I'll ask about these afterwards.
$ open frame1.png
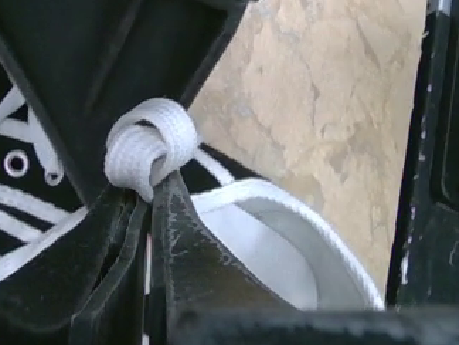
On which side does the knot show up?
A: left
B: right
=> A
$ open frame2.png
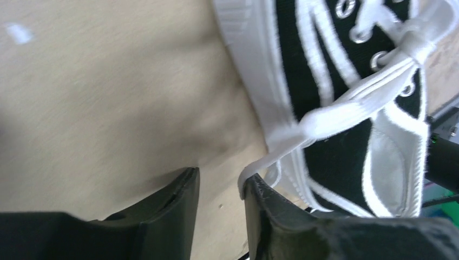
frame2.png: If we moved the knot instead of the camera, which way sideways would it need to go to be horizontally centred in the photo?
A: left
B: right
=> A
